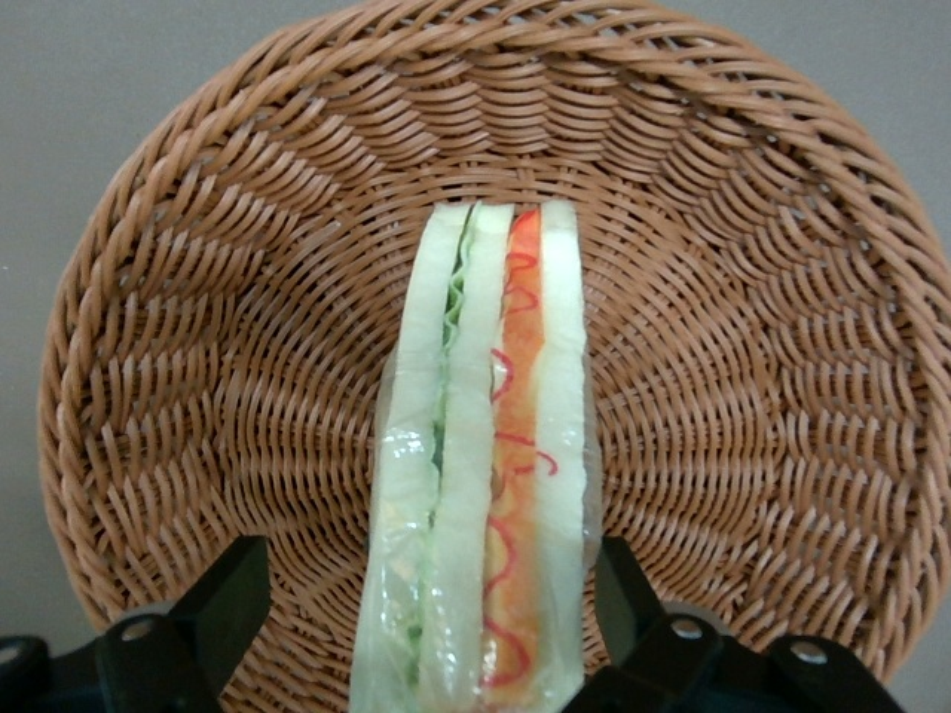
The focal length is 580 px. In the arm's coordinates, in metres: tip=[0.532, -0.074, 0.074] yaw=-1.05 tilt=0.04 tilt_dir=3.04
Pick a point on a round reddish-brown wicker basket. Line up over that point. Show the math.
Round reddish-brown wicker basket: pixel (767, 282)
Where the gripper would land: (436, 548)
Error right in the image: about 0.111 m
Error up in the image: about 0.071 m
Image right, in the arm's axes = (cos(yaw), sin(yaw)) = (cos(-1.05), sin(-1.05)) = (0.498, -0.867)
Image up, in the arm's axes = (-sin(yaw), cos(yaw)) = (0.867, 0.498)
Move = error right * image right + error up * image up = 0.111 * (0.498, -0.867) + 0.071 * (0.867, 0.498) = (0.117, -0.061) m
Target = tip + move = (0.532, -0.074) + (0.117, -0.061) = (0.649, -0.135) m
Length of the move = sqrt(0.117^2 + (-0.061)^2) = 0.132 m
Lined up already (within 0.02 m)? 0.132 >= 0.02, so no
